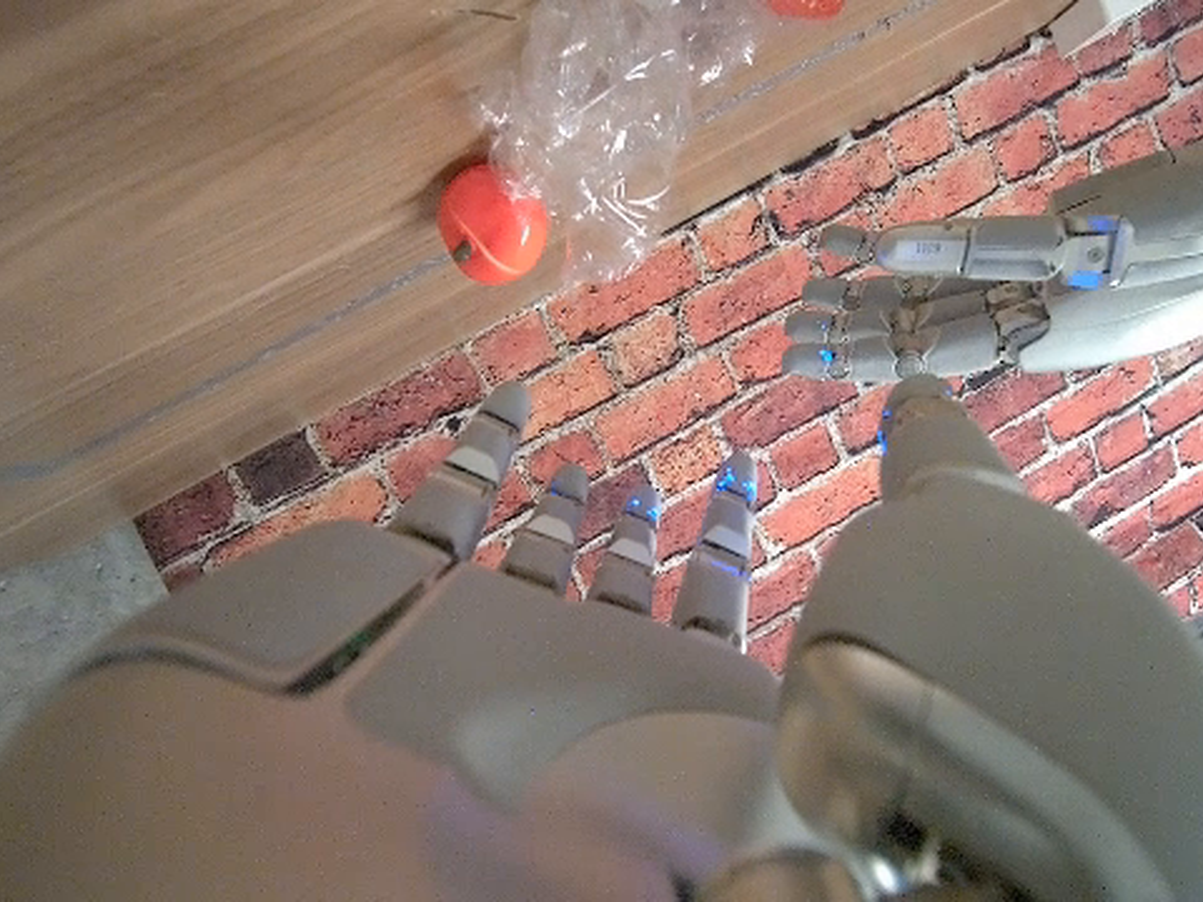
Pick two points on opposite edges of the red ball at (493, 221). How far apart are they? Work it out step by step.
True span: about 4.5 cm
Opposite edges: (461, 268), (512, 196)
Apparent span = sqrt((512 - 461)^2 + (268 - 196)^2) = 88 px
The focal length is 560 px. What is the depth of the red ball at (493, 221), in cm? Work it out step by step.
Depth = focal length * true span / apparent span = 560 * 4.5 / 88 = 28.6 cm
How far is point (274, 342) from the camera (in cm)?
37.8
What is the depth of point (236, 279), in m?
0.285
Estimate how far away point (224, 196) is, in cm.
22.6
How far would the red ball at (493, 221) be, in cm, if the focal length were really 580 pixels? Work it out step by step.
Depth = focal length * true span / apparent span = 580 * 4.5 / 88 = 29.7 cm
